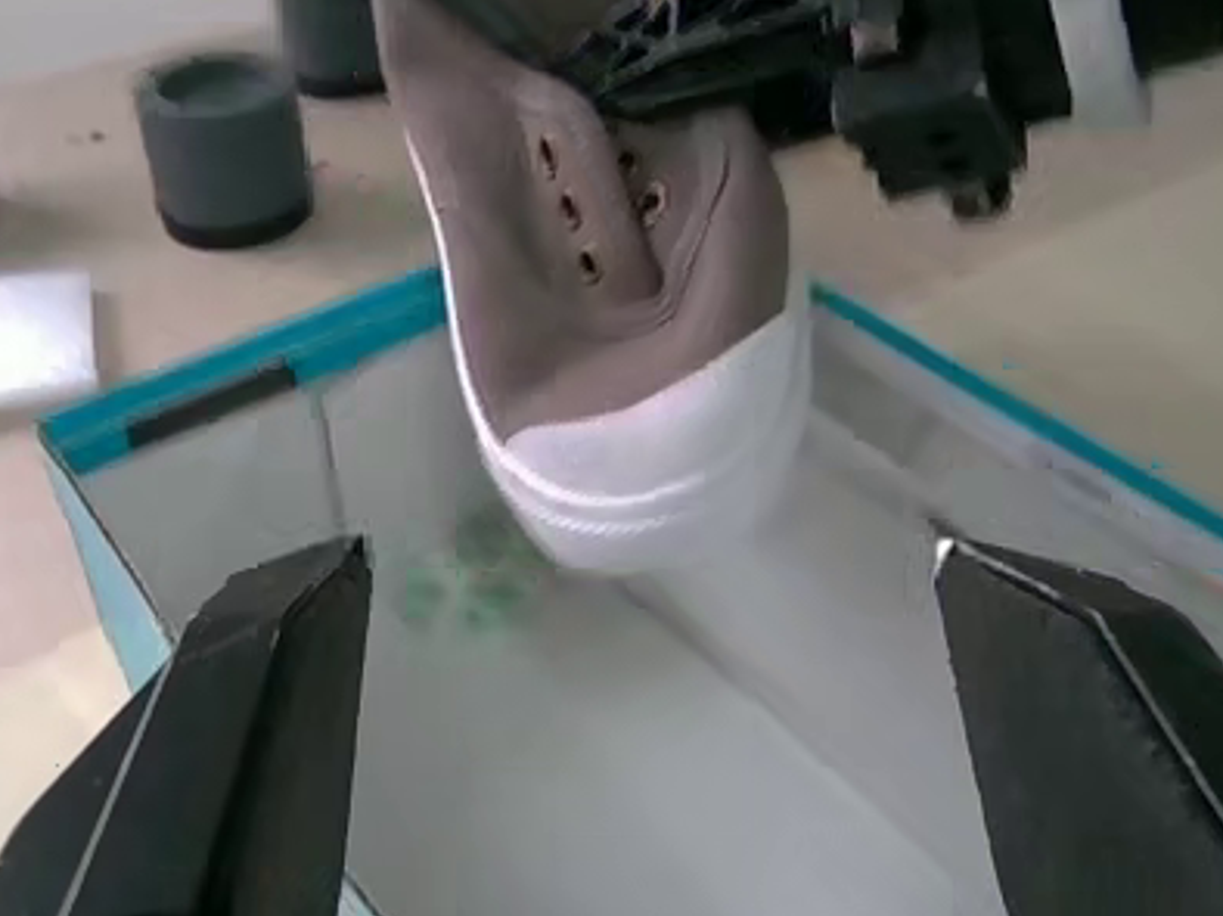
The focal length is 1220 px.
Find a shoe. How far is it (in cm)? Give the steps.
Pixel: (628, 308)
Opposite edges: (439, 244), (770, 162)
Size in the image = √((770 − 439)² + (244 − 162)²) = 341 px
True size ≈ 6.8 cm
Distance from the camera = focal length × true size ÷ size in the image = 1220 × 6.8 ÷ 341 = 24.3 cm
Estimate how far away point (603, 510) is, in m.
0.24
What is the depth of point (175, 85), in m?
0.46
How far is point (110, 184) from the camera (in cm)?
53.3
